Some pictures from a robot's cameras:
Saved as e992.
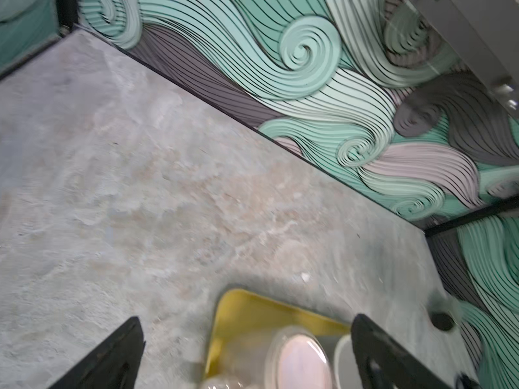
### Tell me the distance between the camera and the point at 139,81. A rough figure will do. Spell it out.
forty-four centimetres

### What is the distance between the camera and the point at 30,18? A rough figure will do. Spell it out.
thirty-six centimetres

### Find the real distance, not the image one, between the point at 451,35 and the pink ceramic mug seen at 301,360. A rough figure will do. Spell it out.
forty-three centimetres

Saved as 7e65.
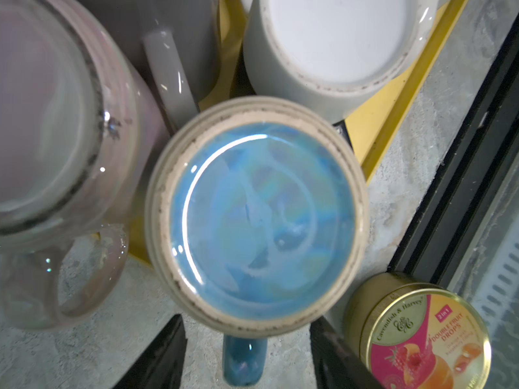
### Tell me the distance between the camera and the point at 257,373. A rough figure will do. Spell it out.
ten centimetres

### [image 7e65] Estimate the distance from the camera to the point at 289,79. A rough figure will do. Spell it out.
ten centimetres

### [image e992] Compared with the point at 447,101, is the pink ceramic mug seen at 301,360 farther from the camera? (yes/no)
no

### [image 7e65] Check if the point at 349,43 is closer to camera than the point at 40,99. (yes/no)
no

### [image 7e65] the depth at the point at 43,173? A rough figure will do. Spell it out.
six centimetres

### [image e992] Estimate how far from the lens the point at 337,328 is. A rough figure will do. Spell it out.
forty-one centimetres

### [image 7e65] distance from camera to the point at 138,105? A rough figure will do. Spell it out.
eight centimetres

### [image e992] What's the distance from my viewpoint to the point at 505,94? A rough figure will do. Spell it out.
thirty-six centimetres

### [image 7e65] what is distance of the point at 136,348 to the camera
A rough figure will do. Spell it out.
eighteen centimetres

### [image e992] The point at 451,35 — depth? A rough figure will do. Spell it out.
thirty-two centimetres

